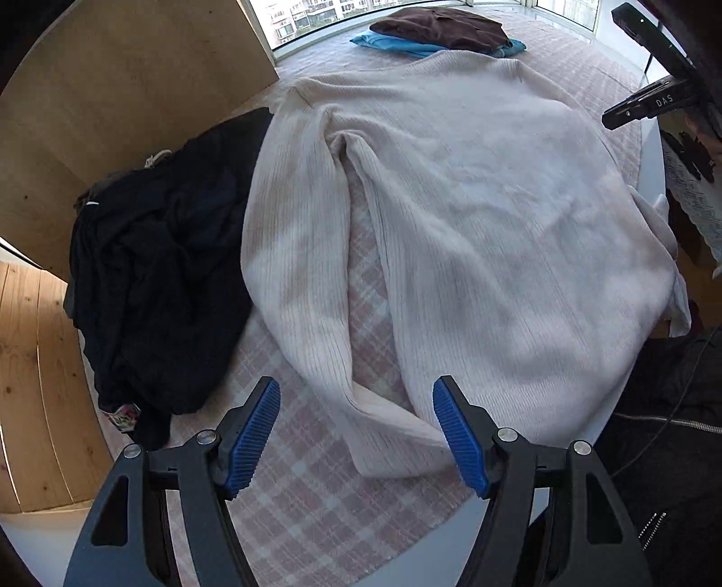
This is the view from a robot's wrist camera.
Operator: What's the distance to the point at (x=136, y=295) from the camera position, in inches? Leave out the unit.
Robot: 8.8
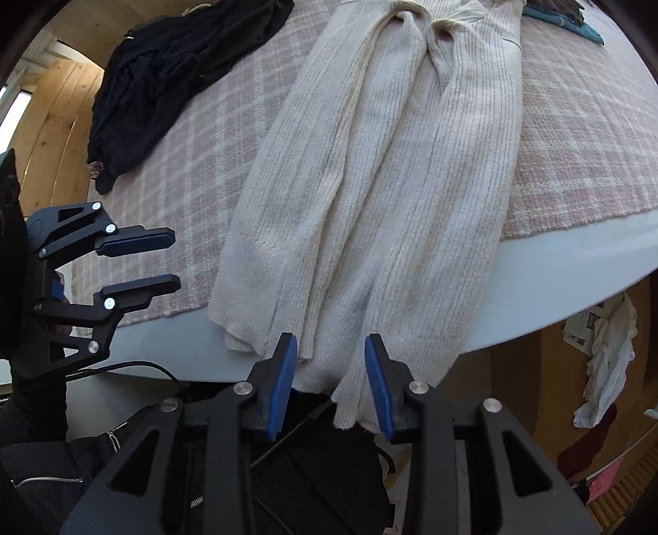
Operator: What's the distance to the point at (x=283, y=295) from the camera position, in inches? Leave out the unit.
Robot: 6.0
